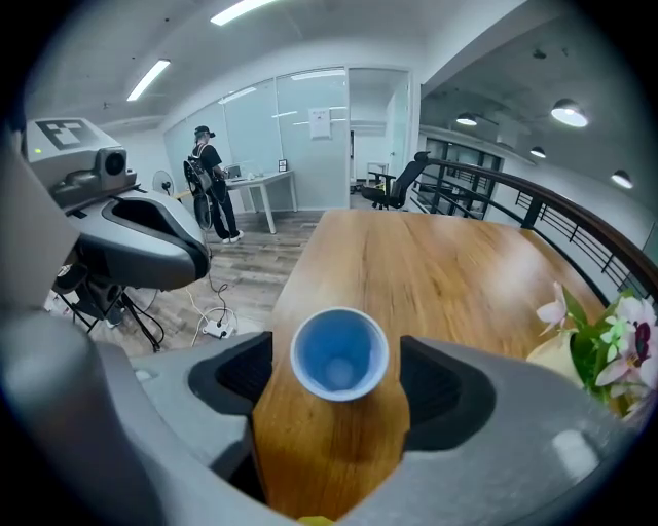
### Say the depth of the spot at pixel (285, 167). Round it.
8 feet

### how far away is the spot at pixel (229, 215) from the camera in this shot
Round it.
6 feet

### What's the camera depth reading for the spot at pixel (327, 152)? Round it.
8 feet

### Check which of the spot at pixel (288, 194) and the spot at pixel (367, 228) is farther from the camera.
the spot at pixel (288, 194)

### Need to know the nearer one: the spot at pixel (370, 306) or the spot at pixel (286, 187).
the spot at pixel (370, 306)

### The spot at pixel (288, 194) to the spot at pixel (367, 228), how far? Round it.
9 feet

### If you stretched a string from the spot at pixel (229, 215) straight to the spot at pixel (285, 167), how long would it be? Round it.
4 feet

